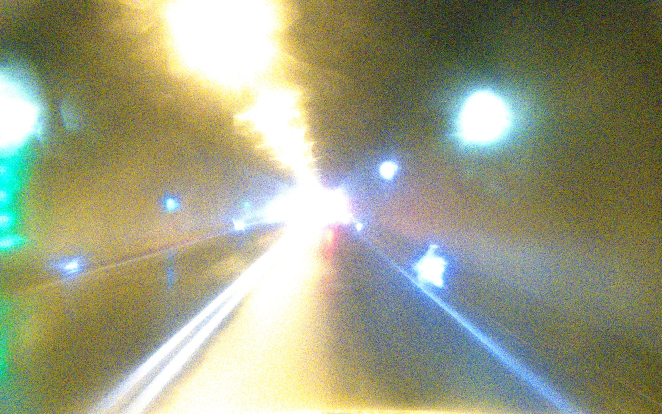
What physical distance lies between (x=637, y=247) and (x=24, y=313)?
11888 millimetres

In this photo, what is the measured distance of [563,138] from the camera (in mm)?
8591

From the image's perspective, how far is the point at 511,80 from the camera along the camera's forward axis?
10340 millimetres

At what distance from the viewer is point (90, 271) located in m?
12.0

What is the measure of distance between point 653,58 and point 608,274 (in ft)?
8.17

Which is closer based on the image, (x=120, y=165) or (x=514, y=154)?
(x=514, y=154)

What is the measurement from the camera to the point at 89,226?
629 inches

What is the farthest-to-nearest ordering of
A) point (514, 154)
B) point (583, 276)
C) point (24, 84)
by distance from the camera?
1. point (24, 84)
2. point (514, 154)
3. point (583, 276)

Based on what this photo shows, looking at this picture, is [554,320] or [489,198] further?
[489,198]

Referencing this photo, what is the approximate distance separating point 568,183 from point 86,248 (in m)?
12.8

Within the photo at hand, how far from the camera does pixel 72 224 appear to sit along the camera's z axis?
14713 millimetres

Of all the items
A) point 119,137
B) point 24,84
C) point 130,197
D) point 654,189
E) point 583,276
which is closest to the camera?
point 654,189

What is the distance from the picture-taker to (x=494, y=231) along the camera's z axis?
11603 mm

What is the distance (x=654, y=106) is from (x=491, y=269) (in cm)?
581

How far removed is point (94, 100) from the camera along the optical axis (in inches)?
606

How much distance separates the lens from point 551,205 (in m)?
9.03

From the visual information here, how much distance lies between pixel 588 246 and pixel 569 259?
0.71m

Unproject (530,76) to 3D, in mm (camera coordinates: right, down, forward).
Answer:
(3255, -2027, 9336)

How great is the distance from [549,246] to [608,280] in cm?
194

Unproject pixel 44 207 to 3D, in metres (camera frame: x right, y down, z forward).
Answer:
(-7.09, 0.09, 13.52)

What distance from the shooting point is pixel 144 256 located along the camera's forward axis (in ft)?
52.3

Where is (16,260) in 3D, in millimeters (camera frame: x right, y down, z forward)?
(-7016, 1196, 12192)

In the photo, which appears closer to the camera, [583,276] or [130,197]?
[583,276]
